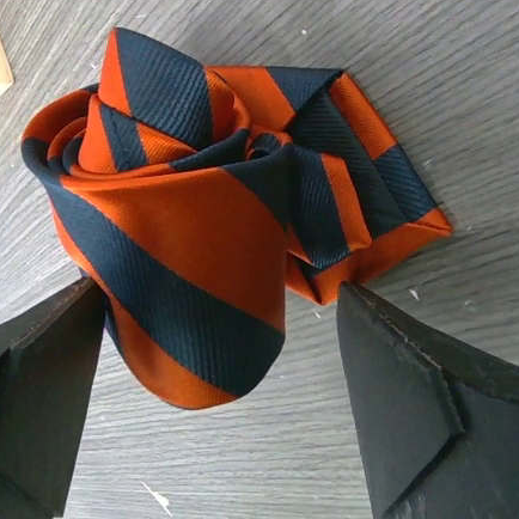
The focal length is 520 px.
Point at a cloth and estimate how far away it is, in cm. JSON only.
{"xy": [227, 175], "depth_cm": 10.7}
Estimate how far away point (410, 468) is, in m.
0.09
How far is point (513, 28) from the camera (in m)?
0.11
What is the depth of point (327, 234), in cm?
14.0
